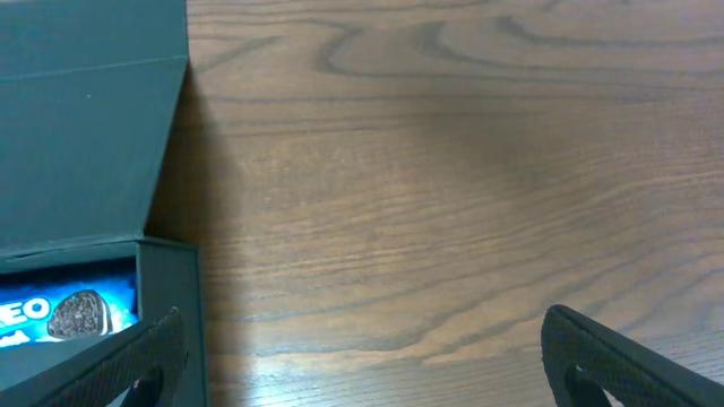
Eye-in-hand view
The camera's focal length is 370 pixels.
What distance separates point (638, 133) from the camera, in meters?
The camera sees point (638, 133) at a depth of 0.312 meters.
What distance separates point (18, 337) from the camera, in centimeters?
Seen from the camera, point (18, 337) lies at a depth of 23.6 centimeters.
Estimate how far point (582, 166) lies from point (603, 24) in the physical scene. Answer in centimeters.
A string stretched from point (603, 24) to point (582, 166) would measure 14.0 centimeters.
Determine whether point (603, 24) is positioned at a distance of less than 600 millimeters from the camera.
Yes.
